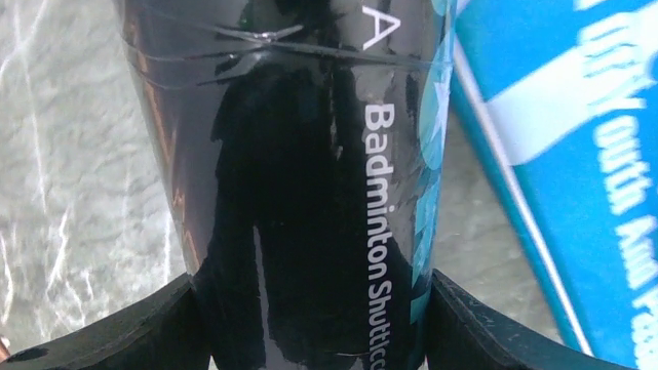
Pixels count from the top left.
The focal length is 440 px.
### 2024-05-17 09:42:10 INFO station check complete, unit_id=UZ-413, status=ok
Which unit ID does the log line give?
UZ-413

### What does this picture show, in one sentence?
It shows a close-up of a black badminton shuttlecock tube between dark gripper fingers, with a blue package beside it on a grey, streaked surface.

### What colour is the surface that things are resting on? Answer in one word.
Grey

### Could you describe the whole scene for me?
A shiny black container with white lettering, including the word "Badminton", fills the middle of the view, with black gripper parts on either side of its lower end. To the right is a bright blue item with white lettering, partly cut off by the edge of the photo. Both are seen against a grey surface with pale streaks.

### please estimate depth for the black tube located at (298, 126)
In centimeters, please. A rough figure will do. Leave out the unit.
8

